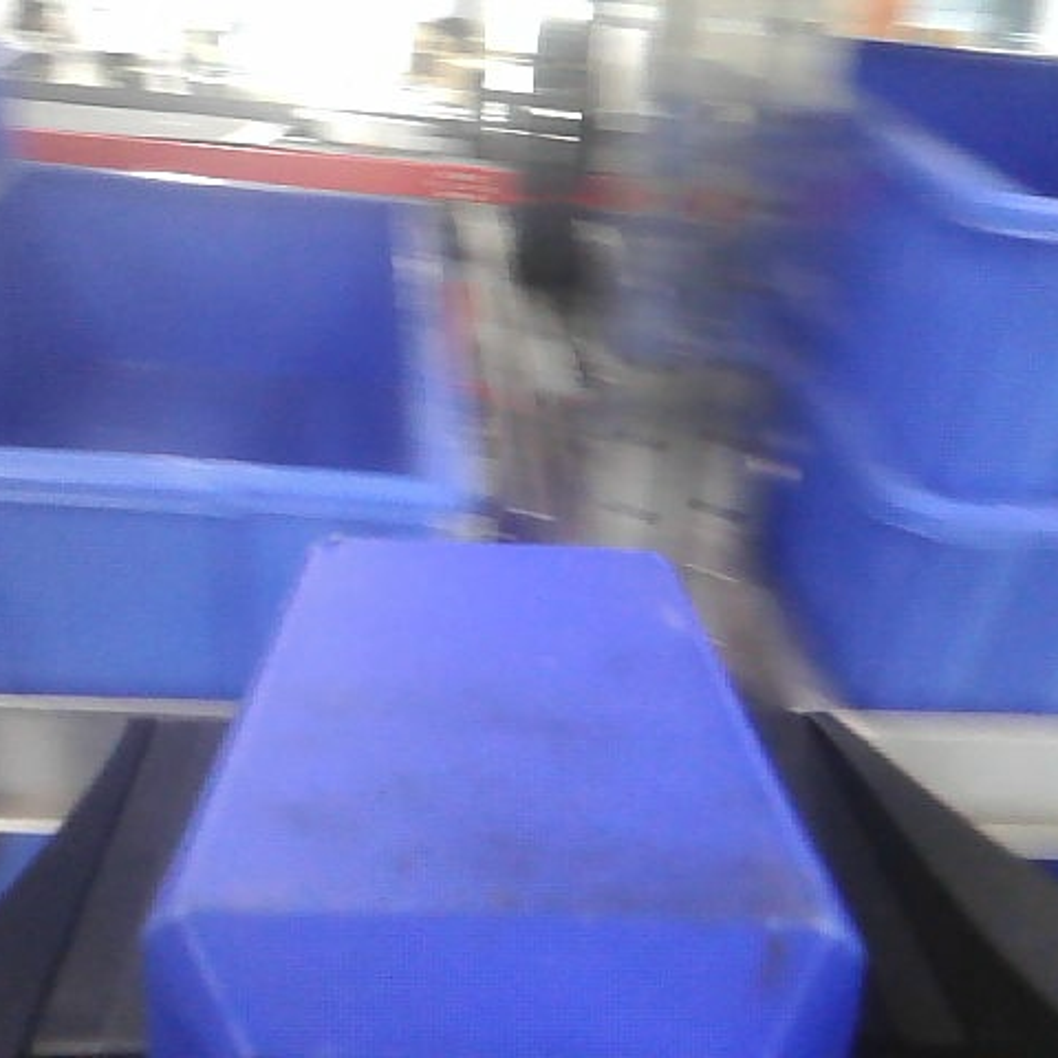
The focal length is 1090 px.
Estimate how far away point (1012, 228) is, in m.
0.527
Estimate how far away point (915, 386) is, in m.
0.611
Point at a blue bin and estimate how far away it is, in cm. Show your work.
Pixel: (492, 832)
Endpoints: (203, 800), (783, 800)
Span in the image = 783 − 203 = 580 px
True span ≈ 4.2 cm
Distance = focal length × true span / span in the image = 1090 × 4.2 / 580 = 7.9 cm
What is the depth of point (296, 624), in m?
0.105
